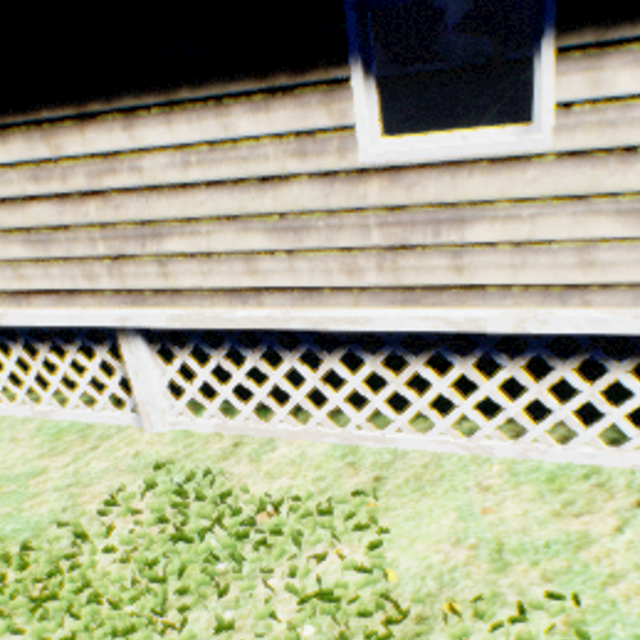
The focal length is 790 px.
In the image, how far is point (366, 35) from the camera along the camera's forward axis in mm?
4650

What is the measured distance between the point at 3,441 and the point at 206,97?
3462mm

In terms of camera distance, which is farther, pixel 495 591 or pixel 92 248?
pixel 92 248

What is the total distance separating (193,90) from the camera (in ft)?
16.6

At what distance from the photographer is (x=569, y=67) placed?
171 inches

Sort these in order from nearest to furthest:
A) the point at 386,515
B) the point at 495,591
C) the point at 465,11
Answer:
the point at 495,591, the point at 386,515, the point at 465,11

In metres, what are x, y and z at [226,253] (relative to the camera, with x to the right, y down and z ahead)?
(-0.65, -0.41, 5.44)

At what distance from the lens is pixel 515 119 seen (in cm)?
1000

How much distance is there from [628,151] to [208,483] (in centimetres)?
325

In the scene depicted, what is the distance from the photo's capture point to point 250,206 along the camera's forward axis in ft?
17.2

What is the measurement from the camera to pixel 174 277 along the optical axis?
18.6 feet

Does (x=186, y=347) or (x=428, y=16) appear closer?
(x=186, y=347)

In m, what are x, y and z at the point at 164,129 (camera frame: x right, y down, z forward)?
(-1.01, -1.15, 5.24)

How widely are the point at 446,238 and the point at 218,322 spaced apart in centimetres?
164

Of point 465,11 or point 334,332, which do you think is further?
point 465,11

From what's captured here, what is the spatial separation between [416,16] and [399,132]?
4.67m

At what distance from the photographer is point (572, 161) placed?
4490 millimetres

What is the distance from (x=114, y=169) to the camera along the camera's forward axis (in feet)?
18.0

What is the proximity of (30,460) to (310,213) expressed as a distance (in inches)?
122

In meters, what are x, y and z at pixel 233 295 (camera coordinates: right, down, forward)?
(-0.62, -0.14, 5.55)

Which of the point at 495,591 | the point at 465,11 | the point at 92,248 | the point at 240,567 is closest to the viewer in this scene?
the point at 495,591

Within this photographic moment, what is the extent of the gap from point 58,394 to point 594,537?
195 inches

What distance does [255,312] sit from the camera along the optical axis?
5466 millimetres
